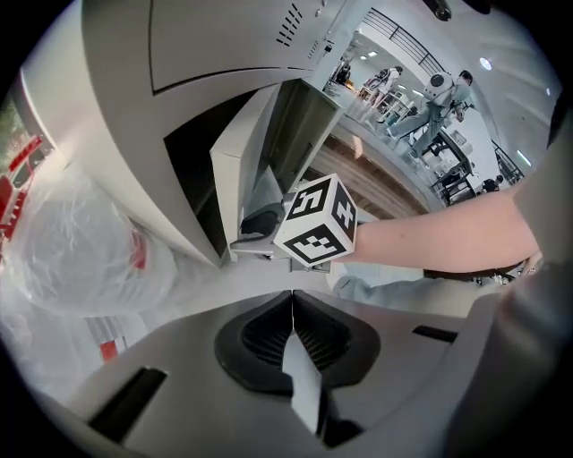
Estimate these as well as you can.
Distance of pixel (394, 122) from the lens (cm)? Depth: 216.9 centimetres.
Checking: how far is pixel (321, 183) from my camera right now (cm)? The depth is 14.8 centimetres.
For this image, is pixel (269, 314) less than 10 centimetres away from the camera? yes
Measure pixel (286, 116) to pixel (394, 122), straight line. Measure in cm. They're about 360.8 centimetres apart.
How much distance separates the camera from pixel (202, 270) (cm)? About 43.3 centimetres.
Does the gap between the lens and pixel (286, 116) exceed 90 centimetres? no
